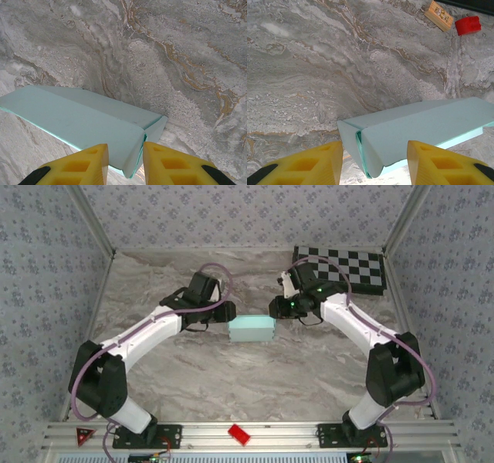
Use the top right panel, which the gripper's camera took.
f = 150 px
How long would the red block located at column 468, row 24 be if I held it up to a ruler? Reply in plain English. Roughly 52 millimetres at its longest.
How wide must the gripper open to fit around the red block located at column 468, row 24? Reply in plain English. That'd be about 34 millimetres.
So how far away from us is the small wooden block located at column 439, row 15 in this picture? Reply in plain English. It's roughly 294 millimetres from the lens.
